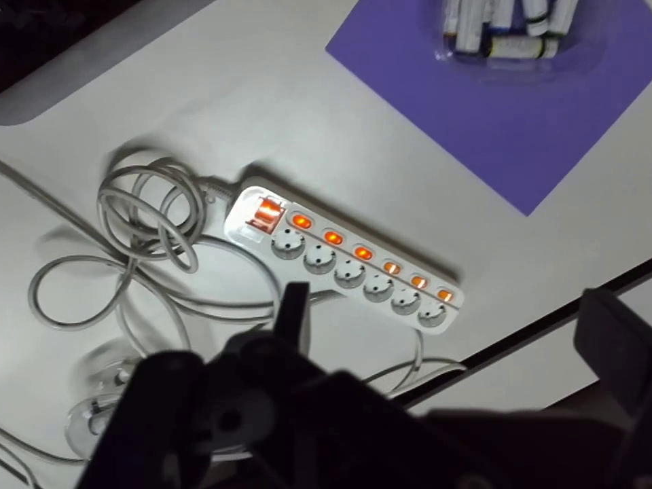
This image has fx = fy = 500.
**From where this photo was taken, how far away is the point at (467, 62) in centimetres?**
53 centimeters

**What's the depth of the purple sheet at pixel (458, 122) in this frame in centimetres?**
57 centimeters

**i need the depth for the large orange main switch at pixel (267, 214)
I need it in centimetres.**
55 centimeters

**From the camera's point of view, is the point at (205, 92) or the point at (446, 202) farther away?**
The point at (446, 202)

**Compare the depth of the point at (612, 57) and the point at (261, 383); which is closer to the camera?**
The point at (261, 383)

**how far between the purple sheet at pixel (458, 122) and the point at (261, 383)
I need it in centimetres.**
52 centimeters

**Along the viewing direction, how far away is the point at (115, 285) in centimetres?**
61 centimeters

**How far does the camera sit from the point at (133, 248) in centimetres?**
58 centimeters

